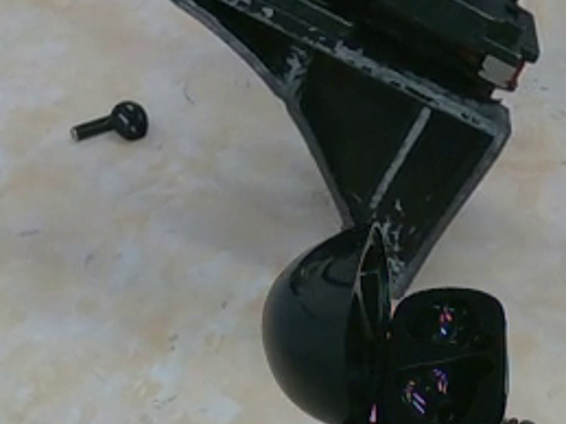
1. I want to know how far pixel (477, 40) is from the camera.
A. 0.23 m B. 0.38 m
A. 0.23 m
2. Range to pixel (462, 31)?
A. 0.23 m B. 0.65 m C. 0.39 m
A. 0.23 m
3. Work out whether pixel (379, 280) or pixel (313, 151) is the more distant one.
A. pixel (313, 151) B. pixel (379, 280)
A. pixel (313, 151)
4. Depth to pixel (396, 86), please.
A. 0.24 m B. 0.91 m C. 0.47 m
A. 0.24 m
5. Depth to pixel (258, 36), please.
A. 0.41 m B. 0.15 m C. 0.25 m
C. 0.25 m
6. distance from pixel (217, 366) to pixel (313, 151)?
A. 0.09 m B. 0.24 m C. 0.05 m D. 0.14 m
A. 0.09 m
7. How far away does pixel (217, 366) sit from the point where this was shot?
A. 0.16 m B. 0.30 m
B. 0.30 m
